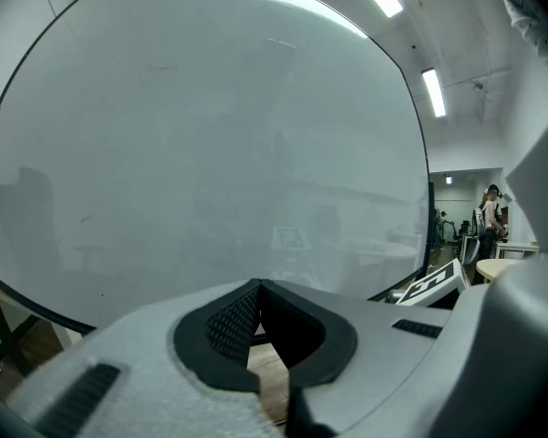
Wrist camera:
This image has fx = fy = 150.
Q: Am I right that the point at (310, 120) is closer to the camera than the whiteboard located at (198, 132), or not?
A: no
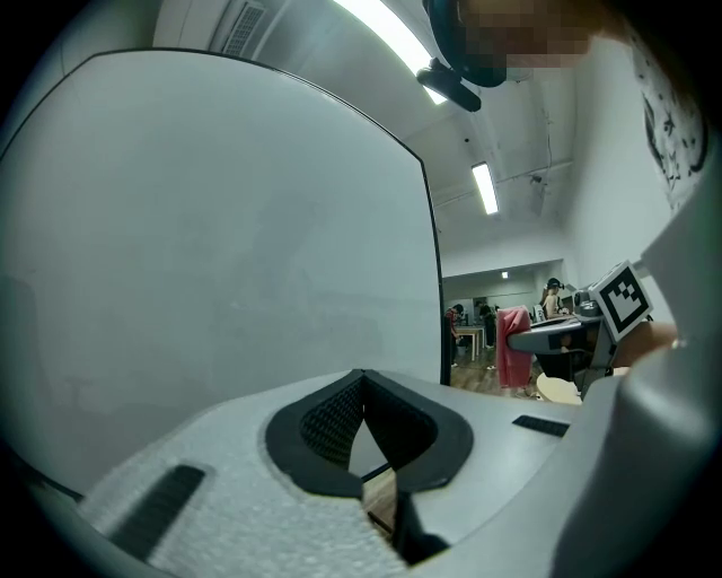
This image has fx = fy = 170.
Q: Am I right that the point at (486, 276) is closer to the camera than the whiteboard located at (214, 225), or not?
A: no
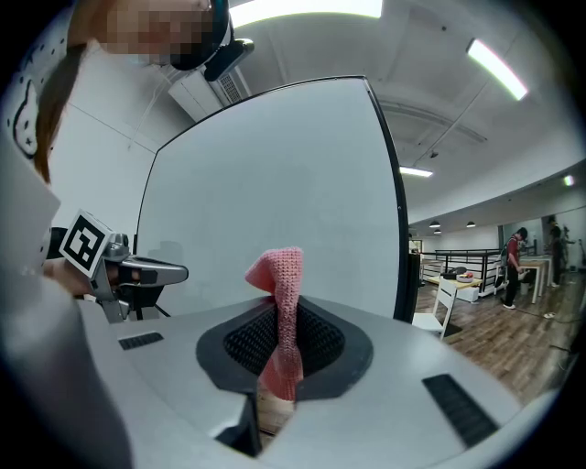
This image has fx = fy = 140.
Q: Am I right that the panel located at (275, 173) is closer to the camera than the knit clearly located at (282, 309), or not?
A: no
